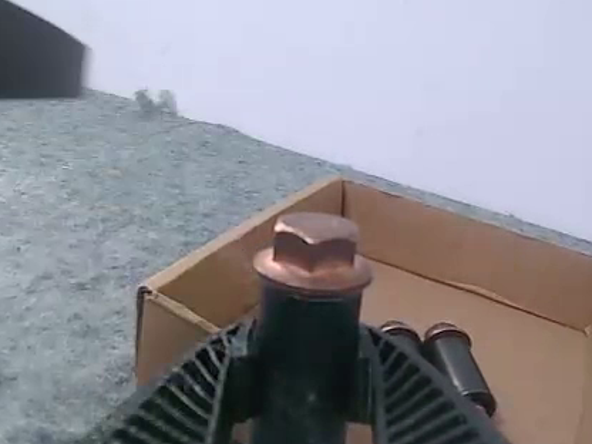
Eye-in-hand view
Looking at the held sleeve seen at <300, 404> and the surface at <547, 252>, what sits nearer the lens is the held sleeve seen at <300, 404>.
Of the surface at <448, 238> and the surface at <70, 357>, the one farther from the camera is the surface at <448, 238>.
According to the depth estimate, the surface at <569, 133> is 51 cm from the camera.
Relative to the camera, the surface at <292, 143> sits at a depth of 63 cm.
